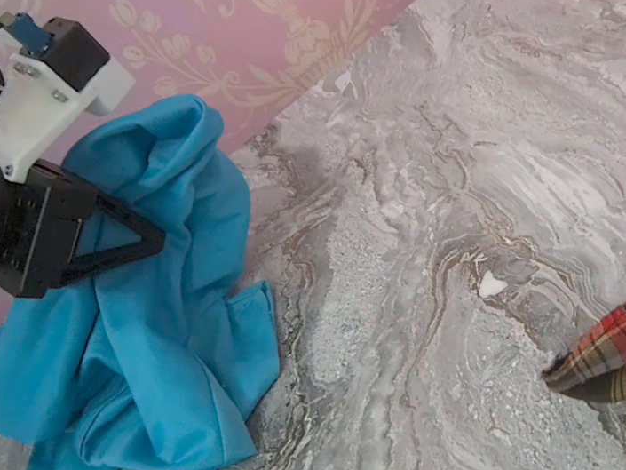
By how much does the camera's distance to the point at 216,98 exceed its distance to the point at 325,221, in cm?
21.5 centimetres
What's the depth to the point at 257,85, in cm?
76.4 centimetres
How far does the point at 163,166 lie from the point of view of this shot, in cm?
45.2 centimetres
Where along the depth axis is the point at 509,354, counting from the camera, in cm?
34.6 centimetres
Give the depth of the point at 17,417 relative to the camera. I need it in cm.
45.8 centimetres
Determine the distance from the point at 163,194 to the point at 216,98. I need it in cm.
30.9 centimetres
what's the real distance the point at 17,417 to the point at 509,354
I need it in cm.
31.7 centimetres
